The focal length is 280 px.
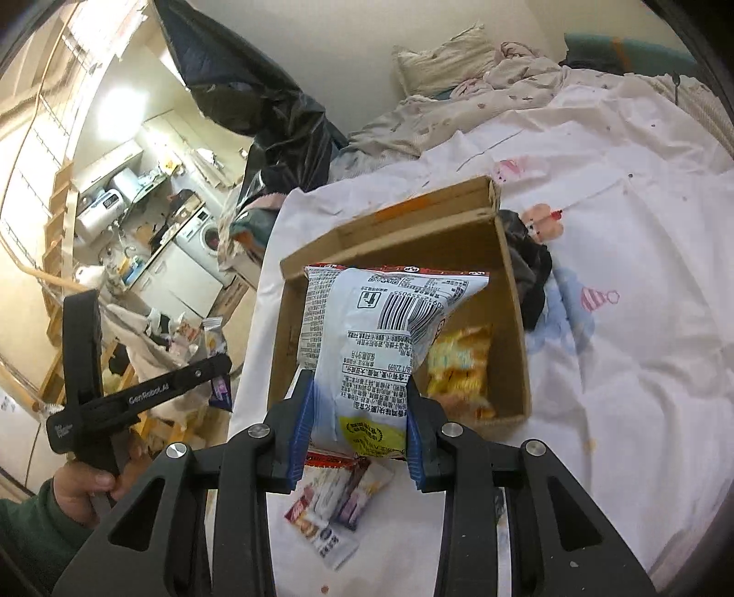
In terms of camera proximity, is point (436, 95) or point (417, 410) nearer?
point (417, 410)

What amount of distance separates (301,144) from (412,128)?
463 mm

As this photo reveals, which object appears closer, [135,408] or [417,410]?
[417,410]

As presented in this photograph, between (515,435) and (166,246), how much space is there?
9.607 feet

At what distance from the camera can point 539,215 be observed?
363 mm

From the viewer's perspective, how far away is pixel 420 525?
8.32 inches

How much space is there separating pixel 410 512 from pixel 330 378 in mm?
228

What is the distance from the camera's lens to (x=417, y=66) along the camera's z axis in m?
1.02

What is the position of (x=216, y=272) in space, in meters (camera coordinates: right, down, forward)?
(-1.455, -0.348, 2.690)

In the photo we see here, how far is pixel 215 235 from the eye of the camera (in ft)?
8.96

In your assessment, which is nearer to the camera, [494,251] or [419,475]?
[419,475]

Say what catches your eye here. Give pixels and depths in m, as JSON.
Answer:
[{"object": "fat white snack bag", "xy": [367, 340], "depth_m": 0.104}]

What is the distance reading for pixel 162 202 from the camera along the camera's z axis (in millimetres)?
2587

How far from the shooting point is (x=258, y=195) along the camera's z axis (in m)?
0.68

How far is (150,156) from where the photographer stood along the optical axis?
224.2 cm

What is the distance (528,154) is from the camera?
1.411 ft

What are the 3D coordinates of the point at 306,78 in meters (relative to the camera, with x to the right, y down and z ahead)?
(-0.281, -1.292, 1.208)

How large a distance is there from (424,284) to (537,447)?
0.07m
